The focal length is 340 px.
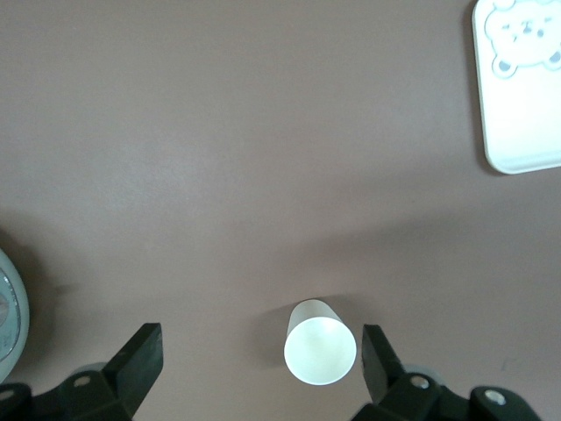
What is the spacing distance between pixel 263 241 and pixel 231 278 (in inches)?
2.48

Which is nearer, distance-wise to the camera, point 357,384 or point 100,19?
point 100,19

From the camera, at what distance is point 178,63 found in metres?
0.407

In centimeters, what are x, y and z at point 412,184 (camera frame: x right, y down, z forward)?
(16.3, -3.7, 42.8)

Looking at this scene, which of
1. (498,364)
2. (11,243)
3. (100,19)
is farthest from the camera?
(498,364)

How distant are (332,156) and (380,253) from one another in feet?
0.456

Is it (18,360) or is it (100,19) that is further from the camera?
(18,360)

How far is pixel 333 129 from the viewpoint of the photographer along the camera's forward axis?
41.9cm

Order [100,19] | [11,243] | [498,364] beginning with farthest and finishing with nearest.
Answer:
1. [498,364]
2. [11,243]
3. [100,19]

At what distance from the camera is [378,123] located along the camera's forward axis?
0.419 meters

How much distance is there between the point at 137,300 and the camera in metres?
0.437

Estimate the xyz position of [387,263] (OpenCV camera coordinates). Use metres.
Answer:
(0.134, 0.064, 0.438)

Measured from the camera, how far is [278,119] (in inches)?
16.39

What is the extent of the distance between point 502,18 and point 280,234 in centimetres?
37.4

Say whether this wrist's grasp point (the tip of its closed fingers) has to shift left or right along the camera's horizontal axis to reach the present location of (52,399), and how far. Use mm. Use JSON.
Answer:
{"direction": "left", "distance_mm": 60}

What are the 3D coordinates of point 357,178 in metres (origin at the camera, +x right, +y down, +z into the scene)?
(0.092, -0.045, 0.426)

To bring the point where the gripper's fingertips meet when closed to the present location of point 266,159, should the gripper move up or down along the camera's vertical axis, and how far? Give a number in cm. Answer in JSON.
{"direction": "up", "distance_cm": 13.0}

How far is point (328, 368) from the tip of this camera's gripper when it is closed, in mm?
212

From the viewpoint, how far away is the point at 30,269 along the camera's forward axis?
430 mm

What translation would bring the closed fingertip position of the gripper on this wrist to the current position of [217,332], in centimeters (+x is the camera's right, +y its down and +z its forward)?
(-7.5, 9.3, 28.0)

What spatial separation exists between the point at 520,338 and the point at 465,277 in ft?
0.382

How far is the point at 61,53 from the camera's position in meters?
0.403

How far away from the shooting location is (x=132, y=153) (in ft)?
1.367

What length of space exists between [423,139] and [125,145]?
369mm

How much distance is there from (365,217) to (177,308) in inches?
10.61

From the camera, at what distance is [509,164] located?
0.422 meters
